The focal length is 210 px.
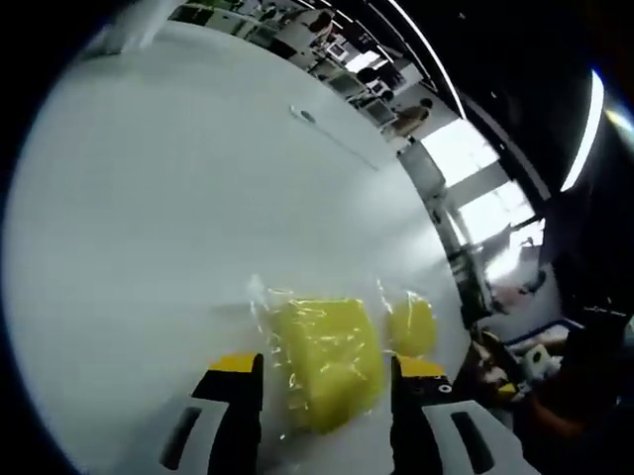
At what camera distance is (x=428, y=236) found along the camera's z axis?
645mm

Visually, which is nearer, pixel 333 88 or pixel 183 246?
pixel 183 246

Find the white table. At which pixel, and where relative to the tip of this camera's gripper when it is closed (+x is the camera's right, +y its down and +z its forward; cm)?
(178, 217), offset (-10.2, -7.8, -0.6)

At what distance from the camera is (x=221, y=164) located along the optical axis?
0.537ft

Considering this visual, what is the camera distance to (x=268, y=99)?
284 mm

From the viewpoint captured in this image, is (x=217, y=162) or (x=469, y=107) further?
(x=469, y=107)

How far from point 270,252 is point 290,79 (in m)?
0.562

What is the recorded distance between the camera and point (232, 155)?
177mm

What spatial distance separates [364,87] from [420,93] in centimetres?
422.1

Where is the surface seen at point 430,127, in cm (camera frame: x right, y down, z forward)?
(257.9, -322.6, 406.6)

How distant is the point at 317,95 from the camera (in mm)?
507

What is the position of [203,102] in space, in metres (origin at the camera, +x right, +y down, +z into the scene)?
(-0.153, -0.189, 0.171)

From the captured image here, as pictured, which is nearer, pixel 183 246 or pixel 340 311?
pixel 183 246

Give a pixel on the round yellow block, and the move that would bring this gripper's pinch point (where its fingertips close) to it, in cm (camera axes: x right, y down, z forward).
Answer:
(410, 324), offset (10.0, 3.0, 9.9)

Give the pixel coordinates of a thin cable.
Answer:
[332,139]

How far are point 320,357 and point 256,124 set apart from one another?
277 millimetres

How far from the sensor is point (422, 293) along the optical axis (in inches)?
15.07

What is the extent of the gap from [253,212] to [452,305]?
619mm

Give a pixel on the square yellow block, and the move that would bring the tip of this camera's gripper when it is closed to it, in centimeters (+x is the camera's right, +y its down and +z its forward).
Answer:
[325, 361], offset (0.1, 1.3, -0.9)

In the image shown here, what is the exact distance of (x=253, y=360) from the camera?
0.092 meters

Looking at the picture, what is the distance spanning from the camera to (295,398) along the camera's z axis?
4.94 inches
